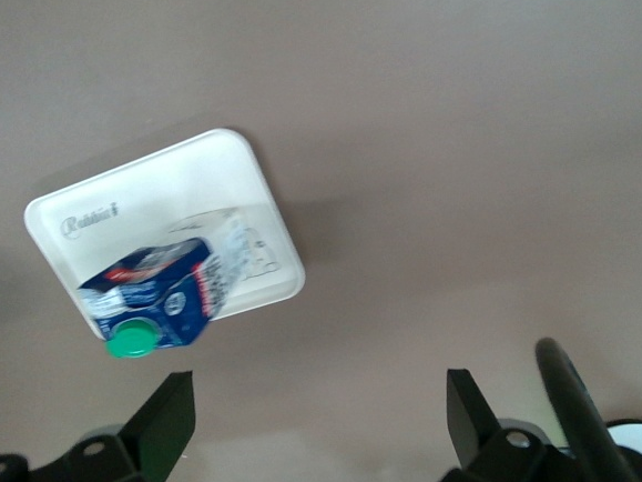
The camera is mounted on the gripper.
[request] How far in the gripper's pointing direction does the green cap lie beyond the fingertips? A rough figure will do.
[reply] 16 centimetres from the fingertips.
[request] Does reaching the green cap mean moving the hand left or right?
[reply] Left for the green cap.
